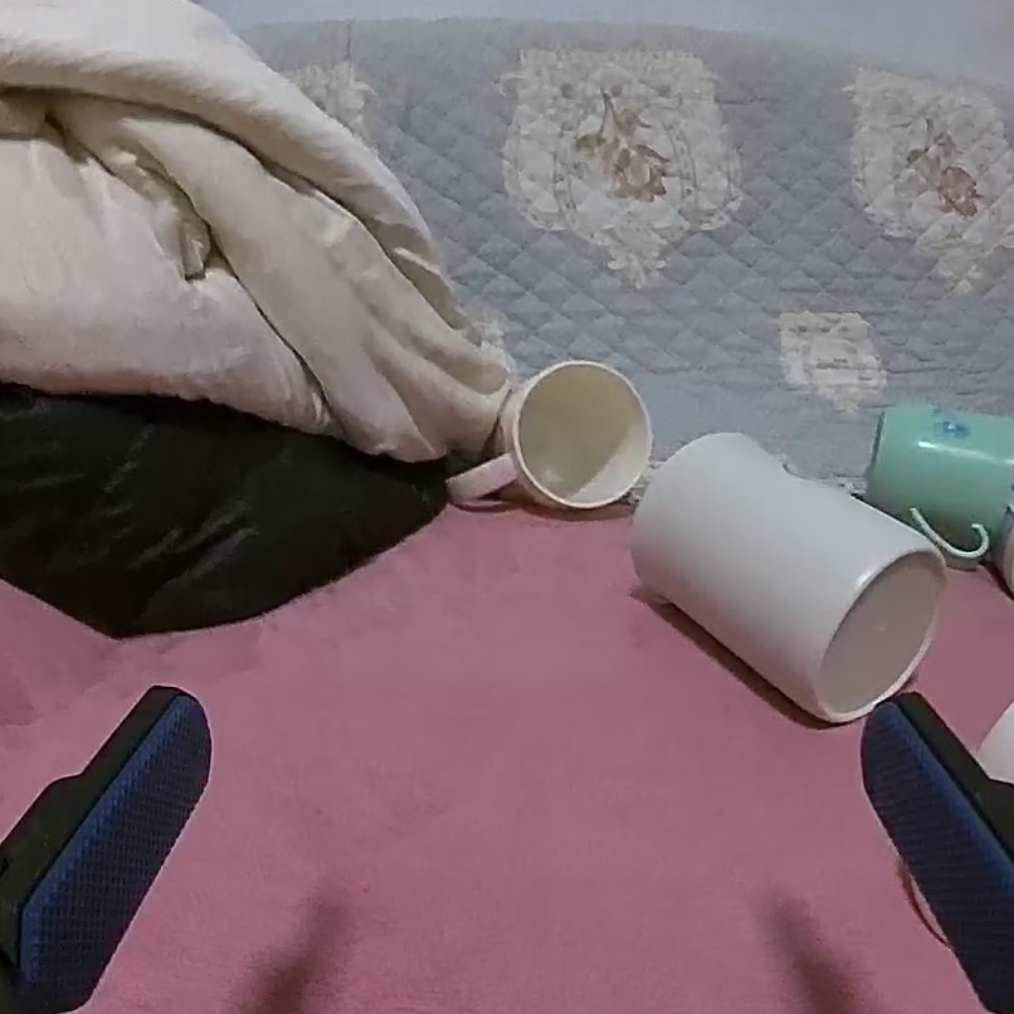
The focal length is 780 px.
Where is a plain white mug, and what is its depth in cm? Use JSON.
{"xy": [786, 575], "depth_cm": 25.7}
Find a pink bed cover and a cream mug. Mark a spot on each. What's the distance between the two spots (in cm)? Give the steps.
Pink bed cover: at (484, 814), depth ≈ 20.8 cm
Cream mug: at (579, 456), depth ≈ 45.1 cm
Difference across the image ≈ 11.5 cm
Depth difference = 45.1 - 20.8 = 24.3 cm
Total distance = √(difference across the image² + depth difference²) = √(11.5² + 24.3²) = 26.9 cm
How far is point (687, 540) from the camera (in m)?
0.300
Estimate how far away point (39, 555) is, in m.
0.283
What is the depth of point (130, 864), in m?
0.079
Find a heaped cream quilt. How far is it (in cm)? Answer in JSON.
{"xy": [32, 198], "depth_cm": 26.2}
